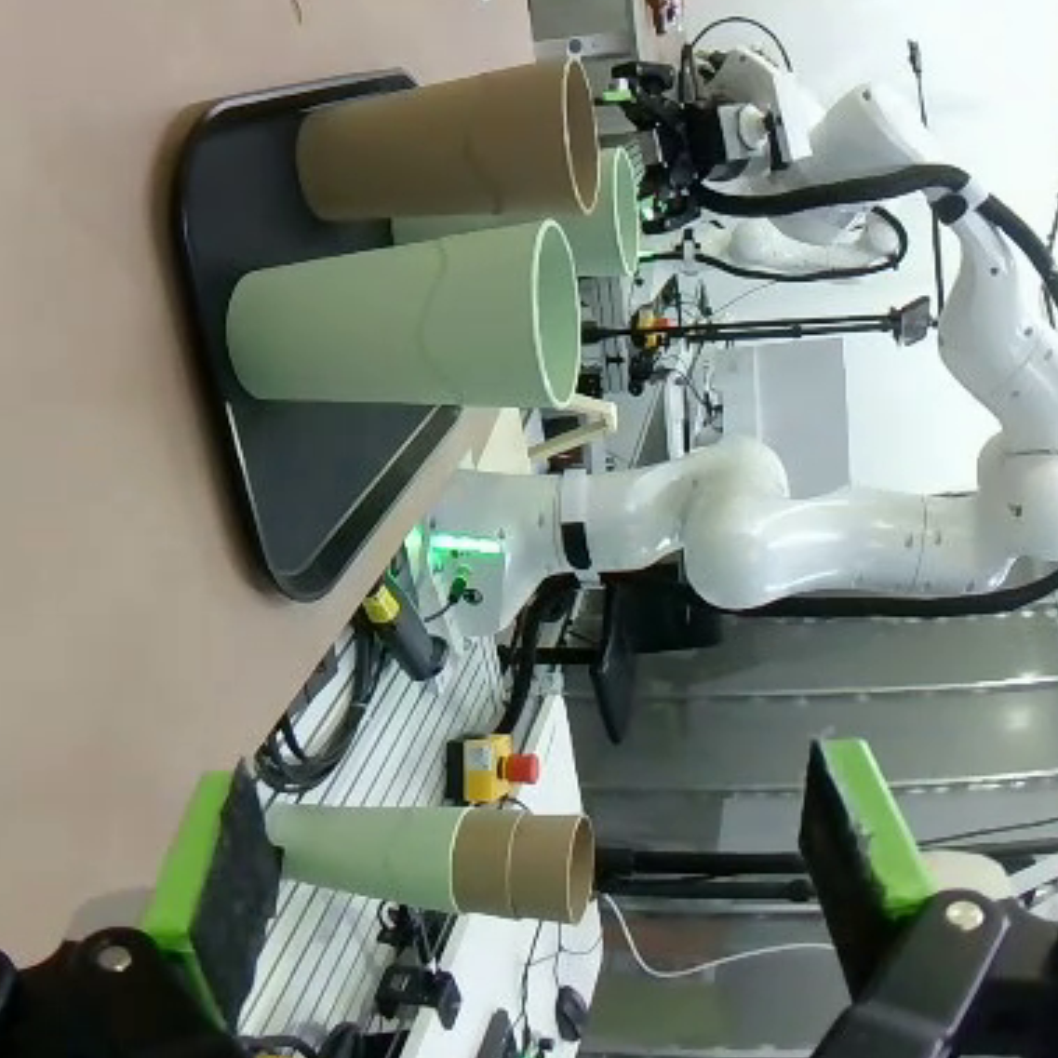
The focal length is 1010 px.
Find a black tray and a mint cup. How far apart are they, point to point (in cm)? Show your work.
Black tray: pixel (319, 470), depth ≈ 59.5 cm
Mint cup: pixel (467, 316), depth ≈ 41.6 cm
Offset across the image ≈ 12.4 cm
Depth offset = 59.5 - 41.6 = 17.9 cm
Distance = √(offset across the image² + depth offset²) = √(12.4² + 17.9²) = 21.8 cm
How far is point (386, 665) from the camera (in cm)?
100.2
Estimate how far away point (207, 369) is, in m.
0.446
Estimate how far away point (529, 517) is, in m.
1.052
